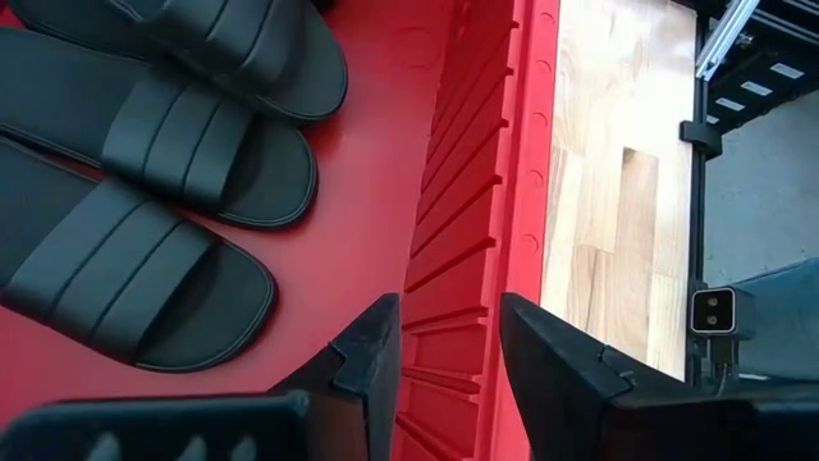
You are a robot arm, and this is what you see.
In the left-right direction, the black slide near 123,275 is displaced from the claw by 8 in left.
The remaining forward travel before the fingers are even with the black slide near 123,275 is 6 in.
